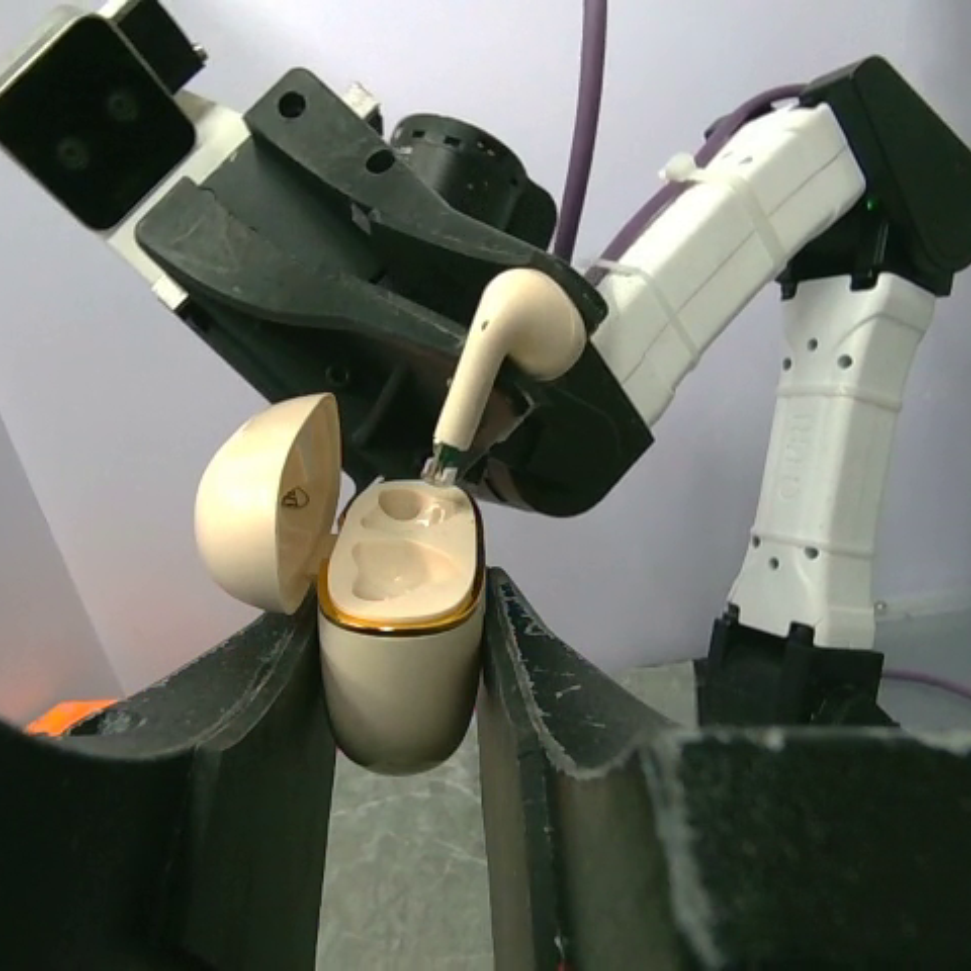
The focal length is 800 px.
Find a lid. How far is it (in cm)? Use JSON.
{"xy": [272, 486], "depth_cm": 9.6}
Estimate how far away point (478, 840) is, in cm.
57.5
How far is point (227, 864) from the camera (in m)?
0.065
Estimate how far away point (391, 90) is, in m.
0.667
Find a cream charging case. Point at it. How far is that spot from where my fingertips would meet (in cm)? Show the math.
Where the fingertips would meet: pixel (414, 584), depth ≈ 14.9 cm
Cream charging case: pixel (397, 575), depth ≈ 11.0 cm
Ahead = object depth − fingertip depth = 11.0 − 14.9 = -3.9 cm
Right of the fingertips ≈ -0.1 cm
Down from the fingertips ≈ -0.6 cm
Distance = √(ahead² + right² + down²) = √((-3.9)² + (-0.1)² + (-0.6)²) = 3.9 cm
